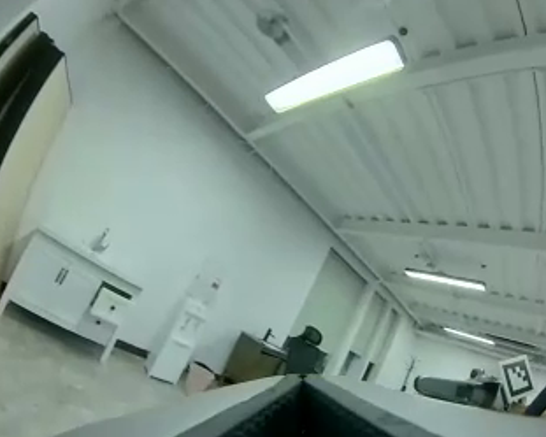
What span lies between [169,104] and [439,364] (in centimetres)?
642.7

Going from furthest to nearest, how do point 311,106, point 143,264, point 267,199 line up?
point 267,199 → point 143,264 → point 311,106

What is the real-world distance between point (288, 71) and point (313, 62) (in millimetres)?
283

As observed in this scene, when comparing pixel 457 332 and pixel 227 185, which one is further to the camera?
pixel 457 332

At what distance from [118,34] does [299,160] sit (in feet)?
8.425

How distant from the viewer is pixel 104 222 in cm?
246.1

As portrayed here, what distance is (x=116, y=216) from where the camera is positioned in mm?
2534

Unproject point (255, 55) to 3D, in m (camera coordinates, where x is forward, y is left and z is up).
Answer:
(2.316, 0.183, 1.514)

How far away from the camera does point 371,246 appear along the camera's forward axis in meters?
4.478

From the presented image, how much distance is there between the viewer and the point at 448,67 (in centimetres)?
130.1

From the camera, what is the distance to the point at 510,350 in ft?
11.882

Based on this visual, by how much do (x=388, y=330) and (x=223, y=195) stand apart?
13.801ft

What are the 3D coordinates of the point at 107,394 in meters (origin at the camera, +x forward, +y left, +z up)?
(1.593, 1.268, -1.265)

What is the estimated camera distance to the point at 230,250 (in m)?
3.294

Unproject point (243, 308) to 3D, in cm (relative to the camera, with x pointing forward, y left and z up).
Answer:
(338.1, 40.7, -117.2)

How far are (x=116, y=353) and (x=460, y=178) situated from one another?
12.495 feet

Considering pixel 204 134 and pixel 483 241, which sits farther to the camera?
pixel 204 134

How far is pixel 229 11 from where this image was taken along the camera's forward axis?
200.7cm

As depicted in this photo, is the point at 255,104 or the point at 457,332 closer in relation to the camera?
the point at 255,104

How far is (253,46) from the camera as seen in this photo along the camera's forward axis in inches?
87.83

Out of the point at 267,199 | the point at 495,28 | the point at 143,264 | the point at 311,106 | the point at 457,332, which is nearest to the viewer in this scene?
the point at 495,28

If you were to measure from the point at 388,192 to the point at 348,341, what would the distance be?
10.339ft

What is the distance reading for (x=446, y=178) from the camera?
89.87 inches
